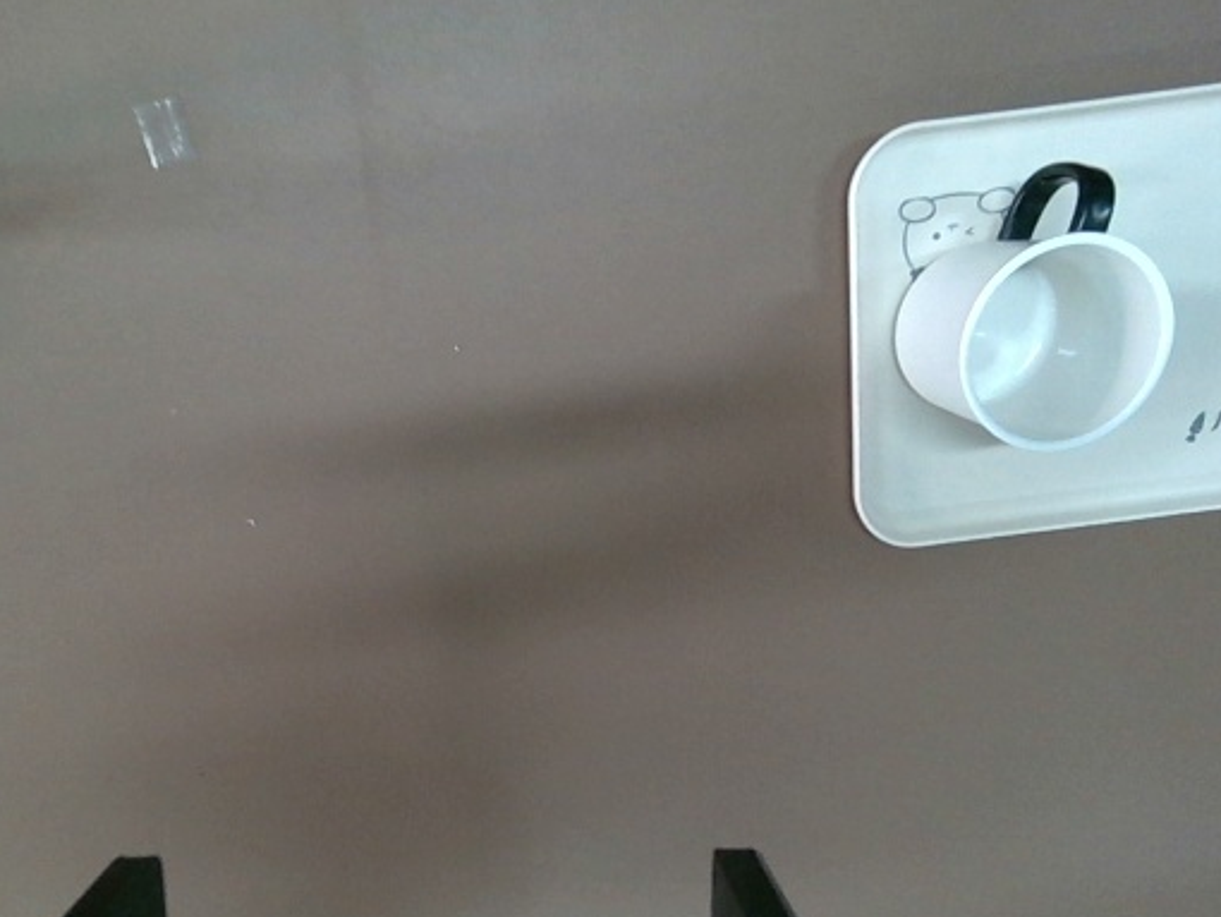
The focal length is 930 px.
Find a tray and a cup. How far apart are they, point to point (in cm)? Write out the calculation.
Tray: pixel (934, 482), depth ≈ 50.8 cm
Cup: pixel (1035, 338), depth ≈ 48.9 cm
Difference in the image plane ≈ 8.8 cm
Depth difference = 50.8 - 48.9 = 1.9 cm
Straight-line distance = sqrt(difference in the image plane^2 + depth difference^2) = sqrt(8.8^2 + 1.9^2) = 9.0 cm
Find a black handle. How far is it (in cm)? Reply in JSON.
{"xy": [1095, 187], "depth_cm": 40.2}
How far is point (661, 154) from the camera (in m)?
0.458
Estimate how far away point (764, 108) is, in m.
0.453
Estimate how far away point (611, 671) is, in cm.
53.9
